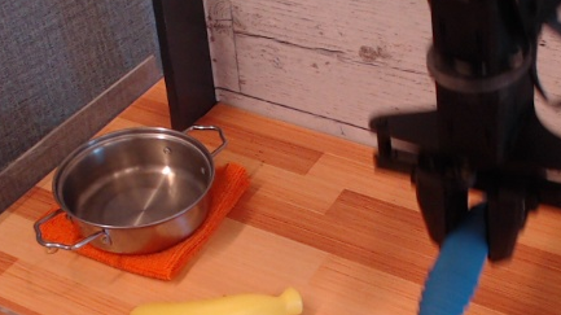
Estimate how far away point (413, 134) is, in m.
0.351
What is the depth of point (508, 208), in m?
0.348
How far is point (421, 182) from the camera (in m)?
0.361
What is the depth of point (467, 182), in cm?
36.1
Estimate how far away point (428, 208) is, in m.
0.373
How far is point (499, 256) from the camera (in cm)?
37.8
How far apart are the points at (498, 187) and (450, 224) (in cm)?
4.8
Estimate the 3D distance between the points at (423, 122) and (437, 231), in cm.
5.7
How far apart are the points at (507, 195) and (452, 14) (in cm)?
8.7
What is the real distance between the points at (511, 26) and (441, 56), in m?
0.030
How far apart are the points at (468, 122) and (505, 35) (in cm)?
4.3
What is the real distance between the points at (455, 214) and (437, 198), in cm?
3.3
